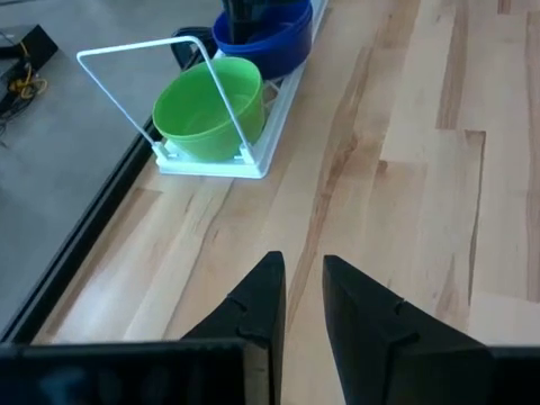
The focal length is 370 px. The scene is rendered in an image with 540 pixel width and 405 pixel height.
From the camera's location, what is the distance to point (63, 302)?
0.36 meters

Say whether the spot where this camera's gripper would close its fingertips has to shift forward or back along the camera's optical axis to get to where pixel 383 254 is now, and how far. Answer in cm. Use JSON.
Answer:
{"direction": "forward", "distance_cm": 18.1}

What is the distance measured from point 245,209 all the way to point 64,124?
2343 mm

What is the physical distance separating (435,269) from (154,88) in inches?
87.67

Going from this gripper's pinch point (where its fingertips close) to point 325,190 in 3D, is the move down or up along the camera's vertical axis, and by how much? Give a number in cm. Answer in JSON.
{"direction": "up", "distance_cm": 3.1}

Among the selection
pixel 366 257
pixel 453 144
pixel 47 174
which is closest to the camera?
pixel 366 257

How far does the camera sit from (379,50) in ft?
1.43

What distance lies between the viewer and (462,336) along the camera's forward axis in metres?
0.06

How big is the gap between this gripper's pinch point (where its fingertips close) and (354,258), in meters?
0.20

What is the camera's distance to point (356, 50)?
448 millimetres

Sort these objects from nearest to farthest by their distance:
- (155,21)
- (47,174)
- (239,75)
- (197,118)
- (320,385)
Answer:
(320,385) → (239,75) → (197,118) → (47,174) → (155,21)

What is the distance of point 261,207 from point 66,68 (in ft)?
9.75

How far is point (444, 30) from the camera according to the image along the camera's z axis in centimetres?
42.0

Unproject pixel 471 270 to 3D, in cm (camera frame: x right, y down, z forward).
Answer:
(14.8, 5.0, 26.3)

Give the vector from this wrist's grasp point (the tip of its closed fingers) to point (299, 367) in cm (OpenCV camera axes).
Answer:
(1.1, 9.9, 15.2)

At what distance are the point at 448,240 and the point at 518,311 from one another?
0.07 m

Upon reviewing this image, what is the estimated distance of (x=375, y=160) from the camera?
13.59 inches

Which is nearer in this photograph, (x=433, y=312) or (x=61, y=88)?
(x=433, y=312)

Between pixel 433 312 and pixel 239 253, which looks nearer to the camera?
pixel 433 312

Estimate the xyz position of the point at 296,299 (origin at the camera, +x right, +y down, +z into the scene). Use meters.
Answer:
(0.021, 0.078, 0.291)

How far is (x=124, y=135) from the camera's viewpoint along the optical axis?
201.9 centimetres

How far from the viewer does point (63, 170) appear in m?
2.01

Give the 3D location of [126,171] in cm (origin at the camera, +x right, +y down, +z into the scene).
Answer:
(-16.6, -3.6, 42.4)

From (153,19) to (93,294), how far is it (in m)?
2.92

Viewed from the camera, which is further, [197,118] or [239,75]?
[197,118]

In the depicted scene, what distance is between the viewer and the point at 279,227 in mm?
335

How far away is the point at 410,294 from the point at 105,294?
0.907 feet
